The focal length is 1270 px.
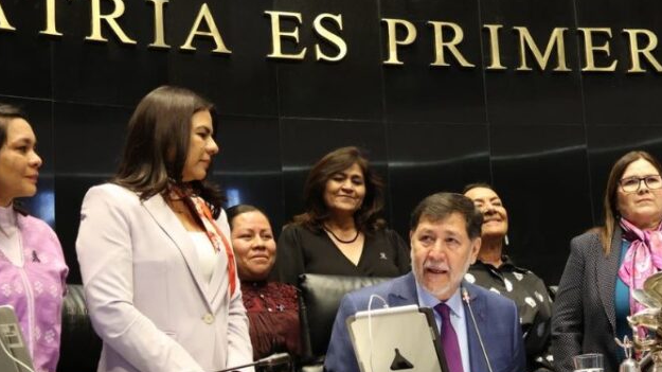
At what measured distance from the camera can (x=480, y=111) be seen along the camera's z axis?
241 inches

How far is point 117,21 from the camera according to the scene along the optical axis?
546 cm

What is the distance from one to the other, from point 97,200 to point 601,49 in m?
4.04

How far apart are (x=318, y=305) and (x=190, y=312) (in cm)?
93

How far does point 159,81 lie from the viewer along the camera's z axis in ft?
18.2

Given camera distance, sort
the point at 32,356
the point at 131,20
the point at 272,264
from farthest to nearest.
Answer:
1. the point at 131,20
2. the point at 272,264
3. the point at 32,356

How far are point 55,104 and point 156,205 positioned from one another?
2495mm

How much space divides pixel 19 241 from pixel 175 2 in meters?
2.83

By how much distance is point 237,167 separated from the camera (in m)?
5.59

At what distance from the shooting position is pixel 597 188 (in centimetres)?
616

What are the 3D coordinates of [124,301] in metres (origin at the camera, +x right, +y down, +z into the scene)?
(-0.44, 0.25, 2.74)

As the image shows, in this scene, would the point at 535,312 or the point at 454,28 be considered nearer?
the point at 535,312

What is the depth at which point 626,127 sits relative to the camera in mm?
6303

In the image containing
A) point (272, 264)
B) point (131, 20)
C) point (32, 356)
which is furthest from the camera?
point (131, 20)

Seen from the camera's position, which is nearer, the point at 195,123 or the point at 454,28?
the point at 195,123

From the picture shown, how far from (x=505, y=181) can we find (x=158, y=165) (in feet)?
11.0

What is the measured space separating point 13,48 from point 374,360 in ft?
10.8

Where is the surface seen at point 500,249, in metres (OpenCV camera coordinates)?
(0.57, 0.21, 4.20)

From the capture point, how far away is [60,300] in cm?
292

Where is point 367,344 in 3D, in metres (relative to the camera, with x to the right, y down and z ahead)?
(0.07, 0.29, 2.33)

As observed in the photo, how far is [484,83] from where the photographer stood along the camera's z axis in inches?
243

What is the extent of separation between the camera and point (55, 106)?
5244 millimetres

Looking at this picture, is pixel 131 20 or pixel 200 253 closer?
pixel 200 253
